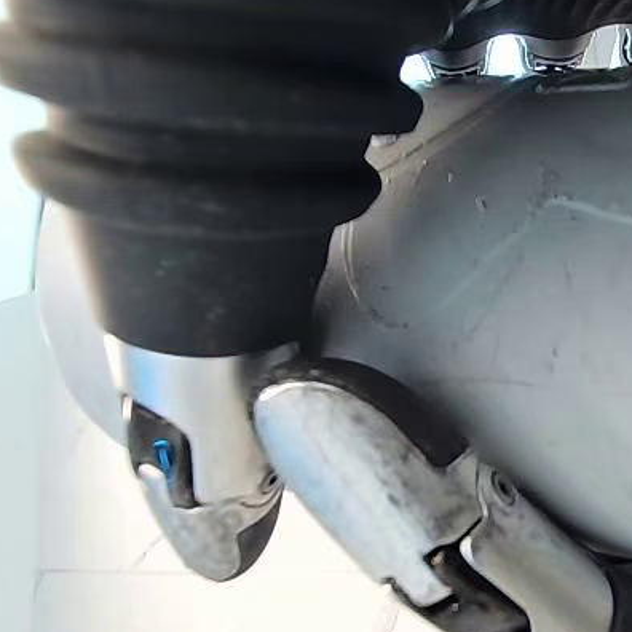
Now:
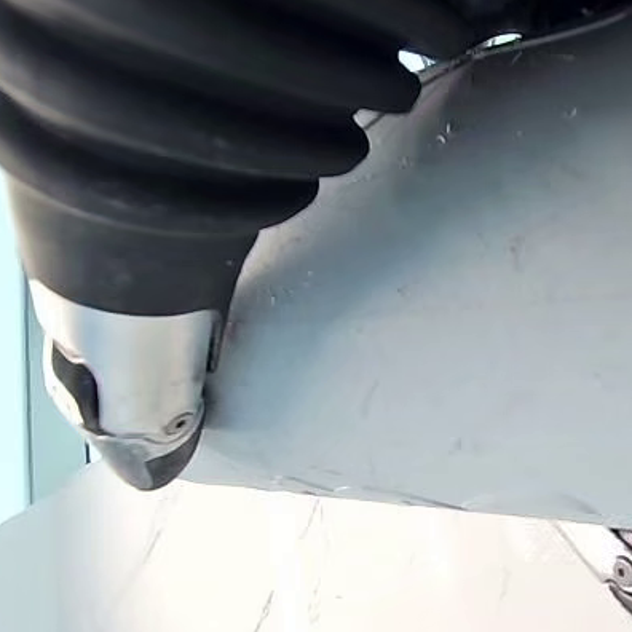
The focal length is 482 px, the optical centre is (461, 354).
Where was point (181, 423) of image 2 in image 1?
on the gripper
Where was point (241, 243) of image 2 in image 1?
on the gripper
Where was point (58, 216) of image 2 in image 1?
on the gripper
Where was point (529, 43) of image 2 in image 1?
moved
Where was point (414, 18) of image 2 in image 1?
on the gripper
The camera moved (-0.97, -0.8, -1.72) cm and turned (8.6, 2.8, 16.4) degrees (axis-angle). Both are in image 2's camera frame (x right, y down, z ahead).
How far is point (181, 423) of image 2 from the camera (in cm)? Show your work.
In image 1: it moves with the camera, so can't triangulate
Estimated depth ≈ 9.4 cm
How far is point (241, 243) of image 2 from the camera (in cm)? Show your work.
In image 1: it moves with the camera, so can't triangulate
Estimated depth ≈ 6.9 cm
